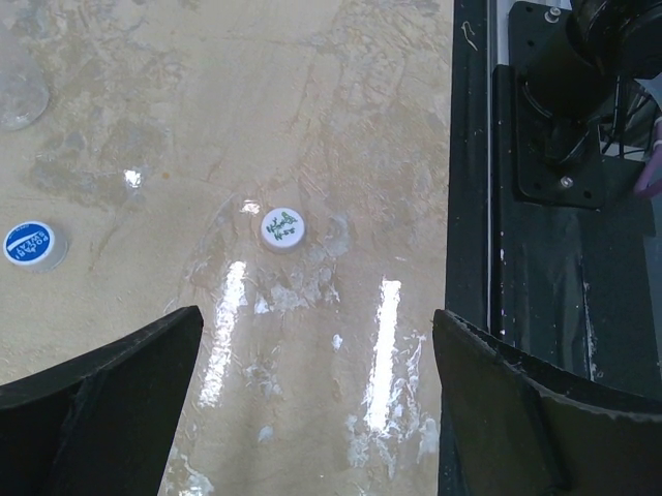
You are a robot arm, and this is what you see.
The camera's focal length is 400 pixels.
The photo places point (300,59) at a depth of 33.0 cm.
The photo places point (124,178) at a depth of 28.0 cm.
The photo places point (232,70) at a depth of 31.8 cm.
